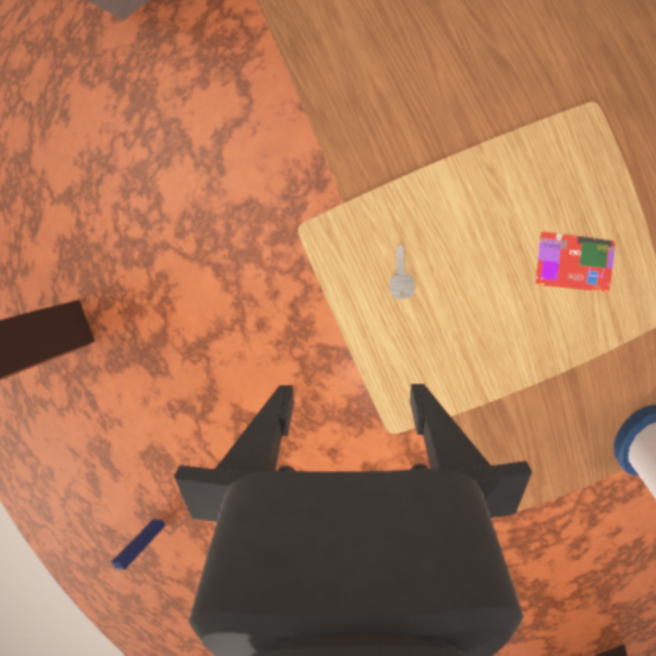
### My fingers need to get to the surface at <459, 89>. Left or right, up or down, forward or back, by how much each? Round it.
The fingertips need to go 11cm to the right, 16cm up and 27cm forward.

### Please estimate the fingertips' distance from the key. Round it.
24cm, roughly.

### Should the jaws be shifted right to match up with the card?
Yep

### I want to touch the surface at <348, 4>. How should I move, in my own frame? Round it.
Go 0cm to the left, 27cm up and 31cm forward.

### Measured only along the gripper's pointing direction, how far away from the fingertips is the card? Round it.
Looks like 21cm.

